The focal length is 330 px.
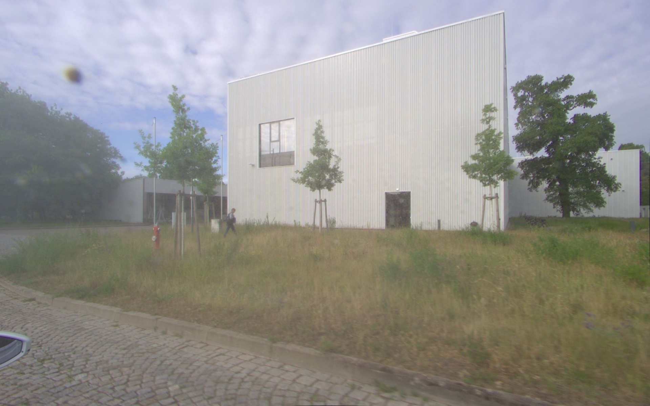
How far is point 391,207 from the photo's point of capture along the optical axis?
27865 mm

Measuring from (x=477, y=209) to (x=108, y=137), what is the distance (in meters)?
51.1

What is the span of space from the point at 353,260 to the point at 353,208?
18067mm

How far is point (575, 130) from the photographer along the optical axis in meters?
51.5

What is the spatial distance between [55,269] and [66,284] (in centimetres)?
198

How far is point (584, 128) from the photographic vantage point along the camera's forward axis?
159 feet

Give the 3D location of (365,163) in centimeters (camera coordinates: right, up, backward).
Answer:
(329, 357, -2700)

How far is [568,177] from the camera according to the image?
51.8 meters

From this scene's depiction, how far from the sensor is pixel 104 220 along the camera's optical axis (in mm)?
39114

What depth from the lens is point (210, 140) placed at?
424 inches

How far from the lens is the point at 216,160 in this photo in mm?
10769

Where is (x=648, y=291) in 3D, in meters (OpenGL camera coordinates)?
(5.45, -1.34, -5.60)

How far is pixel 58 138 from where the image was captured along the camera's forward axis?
137 feet

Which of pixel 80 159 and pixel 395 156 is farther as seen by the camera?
pixel 80 159

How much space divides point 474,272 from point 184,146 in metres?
8.67

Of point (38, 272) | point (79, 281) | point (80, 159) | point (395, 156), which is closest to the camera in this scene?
point (79, 281)

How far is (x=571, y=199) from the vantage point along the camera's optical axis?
169 ft

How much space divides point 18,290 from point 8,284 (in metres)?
0.88

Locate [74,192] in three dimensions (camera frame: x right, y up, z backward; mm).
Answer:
(-28414, 1854, -37593)

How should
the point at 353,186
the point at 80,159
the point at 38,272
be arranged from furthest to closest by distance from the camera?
the point at 80,159
the point at 353,186
the point at 38,272

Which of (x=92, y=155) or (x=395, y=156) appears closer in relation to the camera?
(x=395, y=156)

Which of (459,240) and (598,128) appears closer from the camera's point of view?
(459,240)

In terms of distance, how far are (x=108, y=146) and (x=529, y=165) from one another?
66.4m
